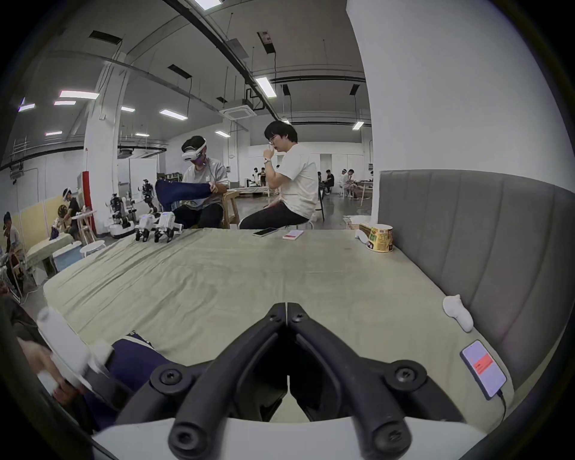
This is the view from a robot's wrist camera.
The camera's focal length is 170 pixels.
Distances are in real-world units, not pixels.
d(the point at (263, 181), the point at (340, 111)): 5709 millimetres.
measured depth of the point at (263, 181): 8595 millimetres.
the point at (363, 335) compared to the point at (404, 181), nearer: The point at (363, 335).
the point at (348, 264) depth (from camera): 613 millimetres.
the point at (379, 164) distance from lens: 1181 millimetres.
3D distance between the point at (363, 335) and the point at (348, 264): 334 millimetres.
more distant of the point at (340, 111) / the point at (367, 100): The point at (340, 111).
Euclidean distance the point at (379, 164) to the point at (404, 181): 656 millimetres.
